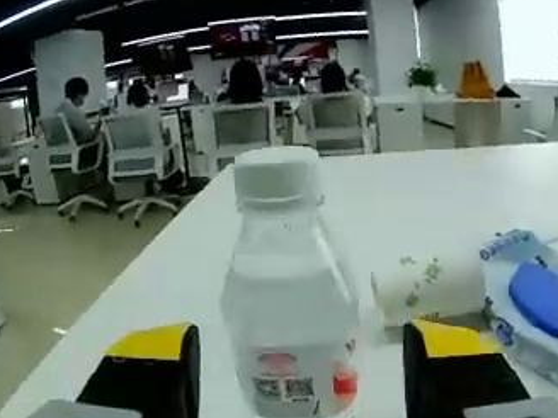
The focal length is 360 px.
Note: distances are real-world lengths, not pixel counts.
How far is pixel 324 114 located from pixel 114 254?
2085mm

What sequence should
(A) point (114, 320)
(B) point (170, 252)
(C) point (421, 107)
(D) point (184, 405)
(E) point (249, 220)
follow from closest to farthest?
(D) point (184, 405)
(E) point (249, 220)
(A) point (114, 320)
(B) point (170, 252)
(C) point (421, 107)

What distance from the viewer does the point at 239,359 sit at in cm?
13.9

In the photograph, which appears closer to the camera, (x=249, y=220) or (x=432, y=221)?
(x=249, y=220)

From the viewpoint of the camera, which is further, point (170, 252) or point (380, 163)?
point (380, 163)

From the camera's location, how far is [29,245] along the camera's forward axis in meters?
2.578

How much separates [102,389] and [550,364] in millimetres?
266

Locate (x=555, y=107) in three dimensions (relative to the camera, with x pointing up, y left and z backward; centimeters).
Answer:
(64.3, -191.7, -189.2)

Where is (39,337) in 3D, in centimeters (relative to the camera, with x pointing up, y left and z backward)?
(-70.0, 123.1, -147.6)

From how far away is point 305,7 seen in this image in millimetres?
5197

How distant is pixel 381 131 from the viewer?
10.810 ft

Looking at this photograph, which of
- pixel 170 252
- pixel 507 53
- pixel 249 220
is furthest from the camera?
pixel 507 53

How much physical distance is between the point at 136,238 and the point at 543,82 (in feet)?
14.717

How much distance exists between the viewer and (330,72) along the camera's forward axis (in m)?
3.176

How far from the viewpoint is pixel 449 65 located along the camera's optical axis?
5.216 meters

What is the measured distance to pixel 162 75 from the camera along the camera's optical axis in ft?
13.764

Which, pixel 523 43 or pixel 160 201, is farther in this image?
pixel 523 43

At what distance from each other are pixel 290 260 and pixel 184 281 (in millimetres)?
304

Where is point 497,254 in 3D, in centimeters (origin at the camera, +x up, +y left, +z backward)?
(-5.2, -21.6, -31.3)

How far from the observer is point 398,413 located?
0.202m

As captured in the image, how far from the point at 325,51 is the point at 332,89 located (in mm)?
2368

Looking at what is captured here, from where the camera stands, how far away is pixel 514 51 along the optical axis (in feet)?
12.127

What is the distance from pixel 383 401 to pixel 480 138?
11.963 ft
